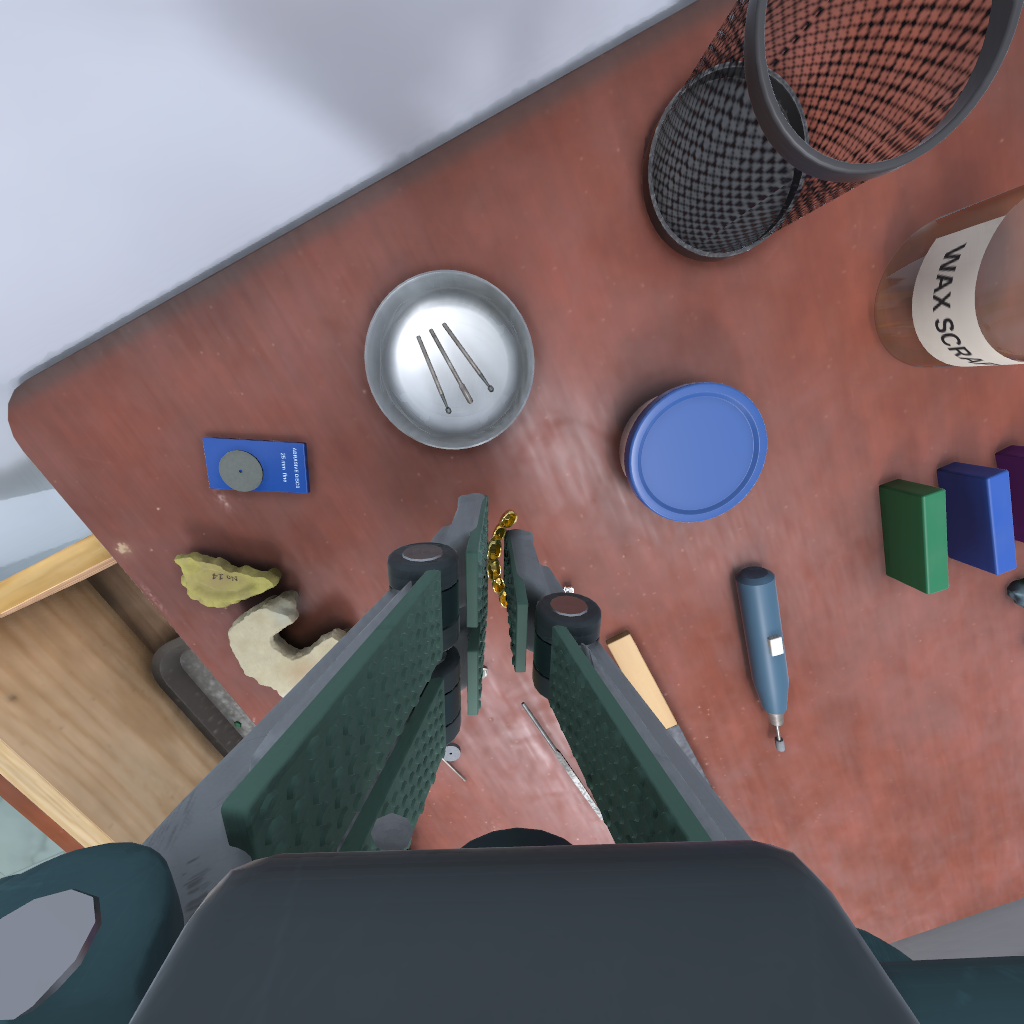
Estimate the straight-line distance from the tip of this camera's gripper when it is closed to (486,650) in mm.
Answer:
139

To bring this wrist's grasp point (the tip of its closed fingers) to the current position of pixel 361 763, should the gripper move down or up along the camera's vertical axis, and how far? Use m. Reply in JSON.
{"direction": "down", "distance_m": 0.018}

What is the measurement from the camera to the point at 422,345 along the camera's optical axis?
0.744ft

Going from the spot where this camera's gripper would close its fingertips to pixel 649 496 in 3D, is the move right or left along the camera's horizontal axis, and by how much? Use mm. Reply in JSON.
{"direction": "right", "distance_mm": 83}

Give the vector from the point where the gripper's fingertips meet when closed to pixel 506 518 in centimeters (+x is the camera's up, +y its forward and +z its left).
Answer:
(2.4, 1.5, -0.4)

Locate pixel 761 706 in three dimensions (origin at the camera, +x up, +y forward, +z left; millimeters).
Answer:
(-152, 318, -194)

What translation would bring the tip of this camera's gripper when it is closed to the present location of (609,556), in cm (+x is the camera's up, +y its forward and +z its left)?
(-0.3, 10.2, -7.3)

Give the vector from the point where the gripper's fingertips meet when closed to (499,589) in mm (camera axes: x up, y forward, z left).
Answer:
(-10, 21, -1)

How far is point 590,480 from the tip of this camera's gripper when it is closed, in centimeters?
11.3

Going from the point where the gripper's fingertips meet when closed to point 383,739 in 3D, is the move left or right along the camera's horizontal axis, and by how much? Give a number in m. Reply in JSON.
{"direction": "left", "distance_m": 0.018}

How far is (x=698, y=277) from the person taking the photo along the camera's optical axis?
229 millimetres

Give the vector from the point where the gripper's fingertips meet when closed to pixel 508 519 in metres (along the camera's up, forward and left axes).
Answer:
(0.023, 0.015, -0.005)

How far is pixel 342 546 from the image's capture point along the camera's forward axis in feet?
0.869

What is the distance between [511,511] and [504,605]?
46 millimetres

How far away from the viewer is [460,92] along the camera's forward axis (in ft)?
0.612

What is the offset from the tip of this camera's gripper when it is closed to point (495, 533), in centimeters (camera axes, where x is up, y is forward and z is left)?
(1.7, 0.9, 0.1)

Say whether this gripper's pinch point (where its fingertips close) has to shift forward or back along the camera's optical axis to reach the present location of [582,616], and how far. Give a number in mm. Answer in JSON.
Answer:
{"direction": "back", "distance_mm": 56}

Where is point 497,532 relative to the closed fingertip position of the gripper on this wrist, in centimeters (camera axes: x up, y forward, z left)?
(1.7, 1.6, 0.0)

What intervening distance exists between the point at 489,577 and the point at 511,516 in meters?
0.030
